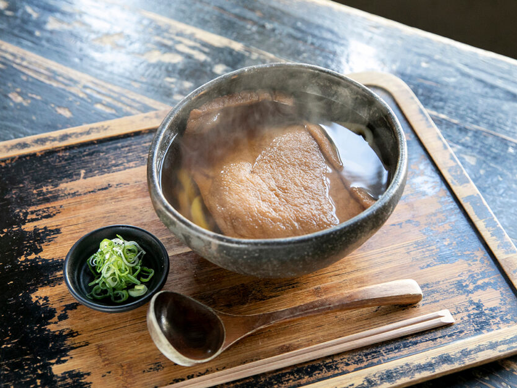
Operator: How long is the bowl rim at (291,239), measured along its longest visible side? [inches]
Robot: 6.2 in
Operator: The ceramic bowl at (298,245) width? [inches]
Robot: 5.9 in
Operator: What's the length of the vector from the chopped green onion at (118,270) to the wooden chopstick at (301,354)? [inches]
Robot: 5.0 in
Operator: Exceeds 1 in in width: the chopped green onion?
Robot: yes
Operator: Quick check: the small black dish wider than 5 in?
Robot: no
